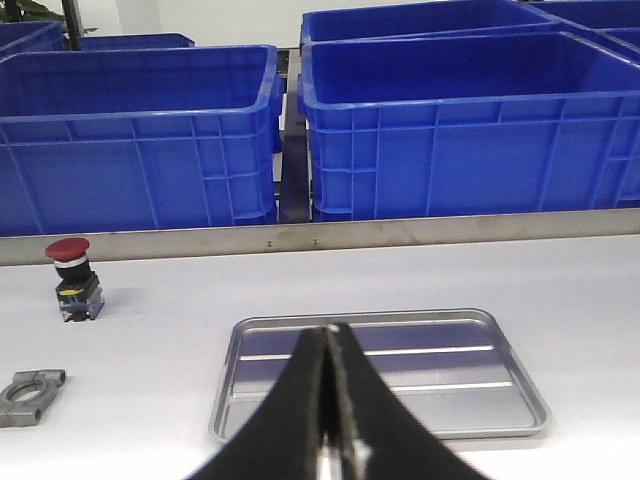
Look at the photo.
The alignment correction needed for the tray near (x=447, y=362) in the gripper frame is 10.2 cm to the right and 17.3 cm down.
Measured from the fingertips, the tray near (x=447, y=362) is 31.4 cm away.
